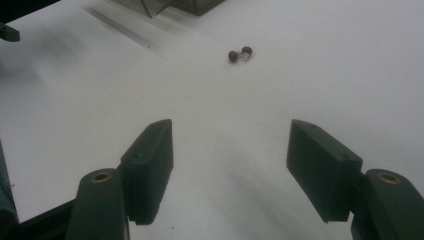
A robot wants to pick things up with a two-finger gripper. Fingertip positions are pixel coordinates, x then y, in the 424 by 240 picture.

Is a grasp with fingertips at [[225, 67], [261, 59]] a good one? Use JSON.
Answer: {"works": false, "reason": "misses"}

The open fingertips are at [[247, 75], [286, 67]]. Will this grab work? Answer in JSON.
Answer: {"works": false, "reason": "misses"}

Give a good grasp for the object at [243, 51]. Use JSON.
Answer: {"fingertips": [[208, 60], [273, 53]]}

